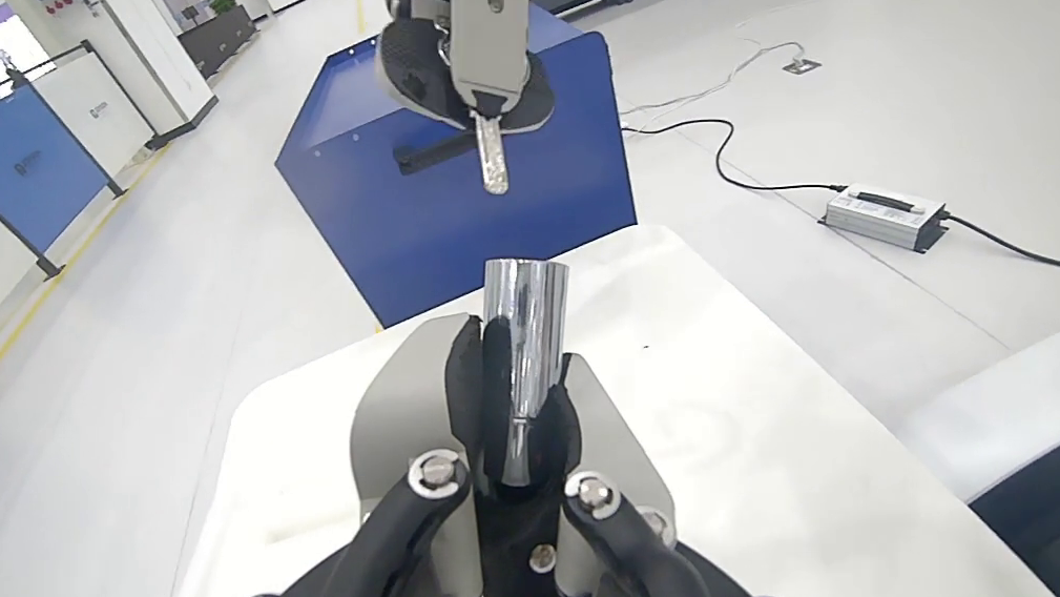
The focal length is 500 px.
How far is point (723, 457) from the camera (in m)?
0.391
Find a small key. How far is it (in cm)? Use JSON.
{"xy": [487, 128], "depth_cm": 15.2}
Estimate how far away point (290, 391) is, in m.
0.631
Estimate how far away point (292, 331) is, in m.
1.925
